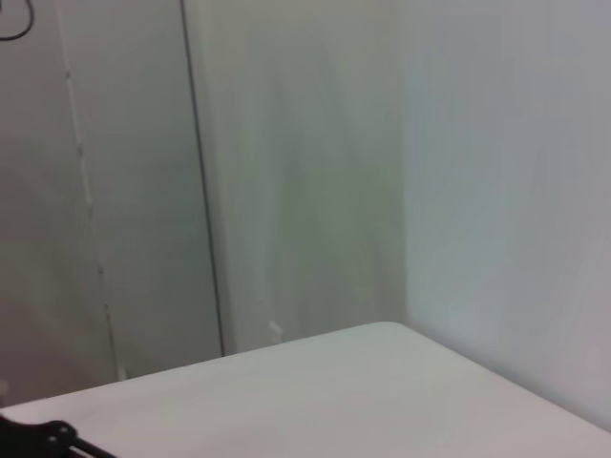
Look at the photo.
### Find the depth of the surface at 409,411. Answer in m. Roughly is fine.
Roughly 0.56 m

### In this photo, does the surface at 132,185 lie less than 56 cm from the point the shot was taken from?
No

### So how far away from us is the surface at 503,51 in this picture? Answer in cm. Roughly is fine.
Roughly 52 cm

